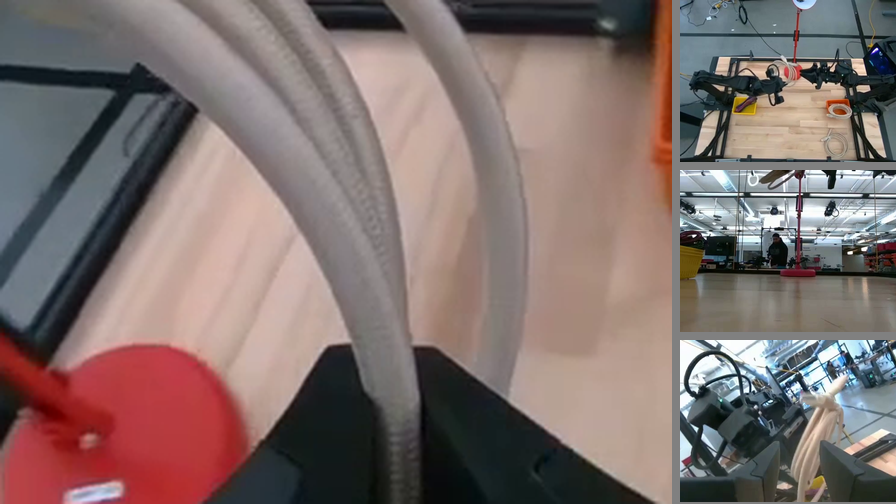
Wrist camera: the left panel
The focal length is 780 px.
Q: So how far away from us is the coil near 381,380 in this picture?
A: About 90 mm
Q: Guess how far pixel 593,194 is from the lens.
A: About 504 mm
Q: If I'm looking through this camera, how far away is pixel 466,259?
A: About 498 mm
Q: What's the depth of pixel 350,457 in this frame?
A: About 74 mm
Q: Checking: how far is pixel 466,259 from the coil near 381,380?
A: About 415 mm
